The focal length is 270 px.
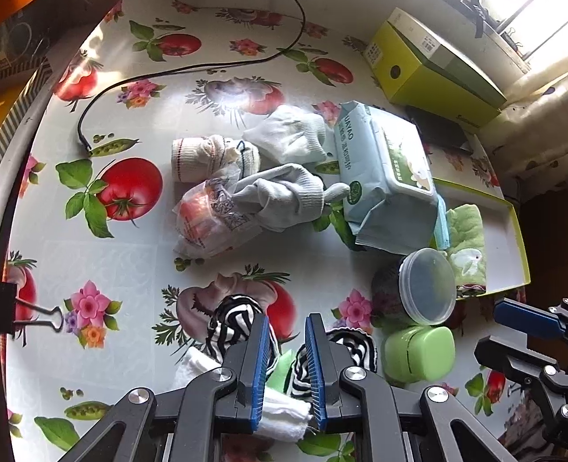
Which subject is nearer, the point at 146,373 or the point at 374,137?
the point at 146,373

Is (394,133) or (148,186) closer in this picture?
(148,186)

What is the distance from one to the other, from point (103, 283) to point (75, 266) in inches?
1.34

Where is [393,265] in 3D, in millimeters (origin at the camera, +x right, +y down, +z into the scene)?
(107, 32, 248)

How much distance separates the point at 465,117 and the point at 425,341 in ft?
1.55

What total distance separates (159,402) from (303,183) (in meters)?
0.19

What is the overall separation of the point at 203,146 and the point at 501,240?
0.49m

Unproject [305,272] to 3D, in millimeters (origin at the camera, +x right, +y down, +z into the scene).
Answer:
(20, 38, 246)

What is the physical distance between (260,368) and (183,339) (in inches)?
5.59

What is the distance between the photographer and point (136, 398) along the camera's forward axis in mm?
61

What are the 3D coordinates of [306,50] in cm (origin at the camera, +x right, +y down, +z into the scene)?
(3.7, -30.8, 38.3)

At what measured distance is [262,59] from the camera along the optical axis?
338 millimetres

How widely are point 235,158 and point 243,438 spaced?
9.46 inches

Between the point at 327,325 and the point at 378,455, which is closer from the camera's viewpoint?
the point at 378,455

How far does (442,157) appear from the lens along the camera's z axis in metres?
0.39

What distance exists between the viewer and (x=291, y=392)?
175 mm

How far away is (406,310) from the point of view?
0.21 meters

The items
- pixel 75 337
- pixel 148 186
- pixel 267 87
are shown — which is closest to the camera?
pixel 75 337

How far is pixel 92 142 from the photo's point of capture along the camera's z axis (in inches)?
8.85

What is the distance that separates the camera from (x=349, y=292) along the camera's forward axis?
0.25 meters

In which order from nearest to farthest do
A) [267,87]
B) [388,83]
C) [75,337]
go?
[75,337]
[267,87]
[388,83]

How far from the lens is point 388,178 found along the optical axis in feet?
0.75

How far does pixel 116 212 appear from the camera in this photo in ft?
0.70
